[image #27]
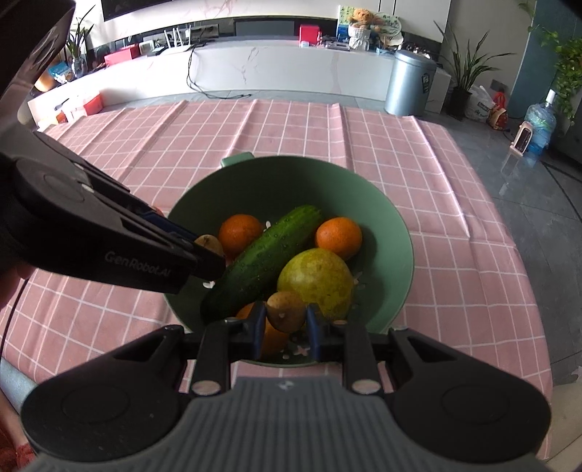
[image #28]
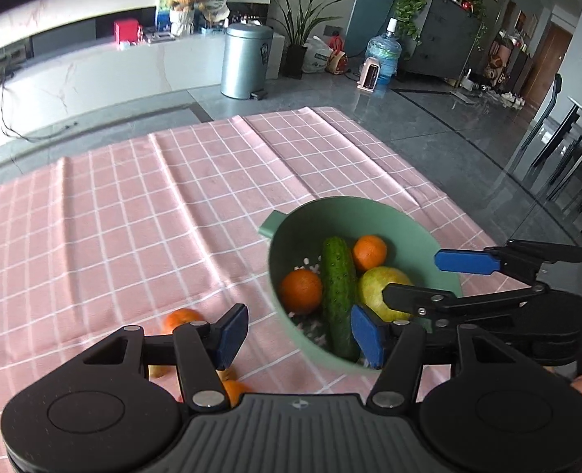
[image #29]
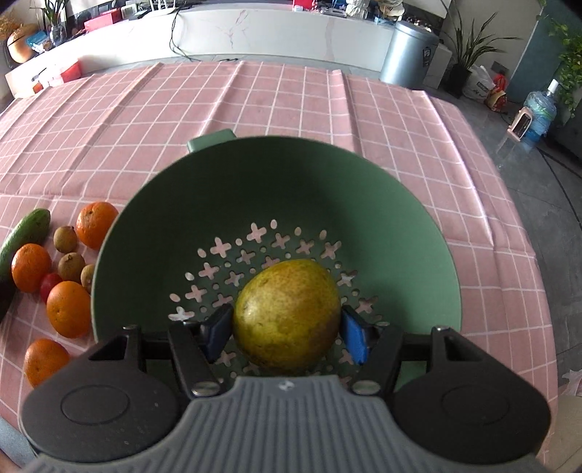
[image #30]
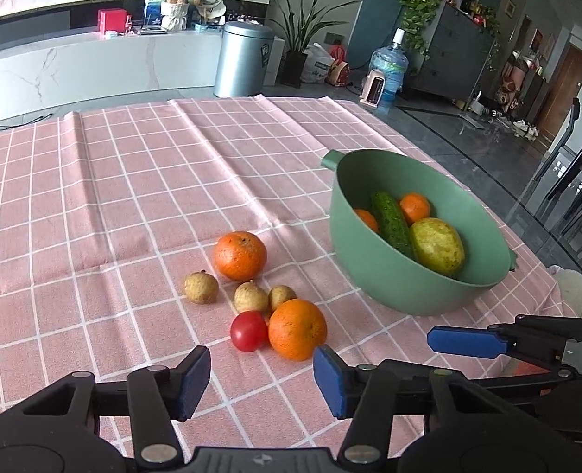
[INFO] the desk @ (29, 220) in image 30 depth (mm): 273
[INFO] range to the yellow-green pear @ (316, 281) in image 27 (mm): 198
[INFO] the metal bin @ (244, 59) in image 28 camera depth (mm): 1381
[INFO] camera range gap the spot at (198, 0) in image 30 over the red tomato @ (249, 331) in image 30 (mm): 1264
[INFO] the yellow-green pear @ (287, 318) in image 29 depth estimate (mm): 117
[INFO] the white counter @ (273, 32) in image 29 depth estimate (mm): 1202
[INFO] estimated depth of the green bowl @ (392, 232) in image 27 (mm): 222
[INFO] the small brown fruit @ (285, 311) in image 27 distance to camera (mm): 133
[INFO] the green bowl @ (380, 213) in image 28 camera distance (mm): 342
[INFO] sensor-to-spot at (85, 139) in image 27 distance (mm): 461
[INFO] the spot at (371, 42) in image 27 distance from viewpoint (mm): 1348
